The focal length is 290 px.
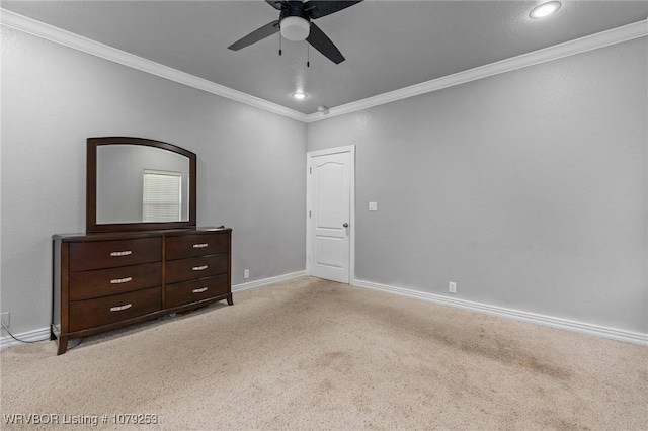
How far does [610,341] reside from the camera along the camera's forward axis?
253cm

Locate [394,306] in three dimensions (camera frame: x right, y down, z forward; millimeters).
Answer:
(832, 1072, 3451)

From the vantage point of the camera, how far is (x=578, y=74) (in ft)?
8.94

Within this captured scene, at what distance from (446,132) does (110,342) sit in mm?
4009

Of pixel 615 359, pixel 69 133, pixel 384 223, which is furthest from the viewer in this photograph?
pixel 384 223

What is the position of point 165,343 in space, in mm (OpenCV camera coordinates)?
(-1332, 1077, 2453)

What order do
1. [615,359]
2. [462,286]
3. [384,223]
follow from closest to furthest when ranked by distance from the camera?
[615,359] < [462,286] < [384,223]

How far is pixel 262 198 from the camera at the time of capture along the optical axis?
14.1 ft

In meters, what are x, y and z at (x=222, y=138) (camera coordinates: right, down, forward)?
(-1.33, -1.01, 3.82)

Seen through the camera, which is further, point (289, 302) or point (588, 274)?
point (289, 302)

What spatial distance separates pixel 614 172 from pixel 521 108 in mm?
986

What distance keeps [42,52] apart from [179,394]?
3046 mm

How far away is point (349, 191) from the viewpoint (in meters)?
4.40

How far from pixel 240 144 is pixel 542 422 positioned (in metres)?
3.97

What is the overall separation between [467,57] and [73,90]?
381cm

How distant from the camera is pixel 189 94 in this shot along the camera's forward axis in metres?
3.49

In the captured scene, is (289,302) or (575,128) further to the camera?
(289,302)

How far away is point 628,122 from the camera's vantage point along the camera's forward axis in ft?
8.30

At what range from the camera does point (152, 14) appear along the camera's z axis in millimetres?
2354

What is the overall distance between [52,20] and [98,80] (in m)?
0.51

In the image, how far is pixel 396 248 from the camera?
3934 mm

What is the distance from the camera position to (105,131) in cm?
288
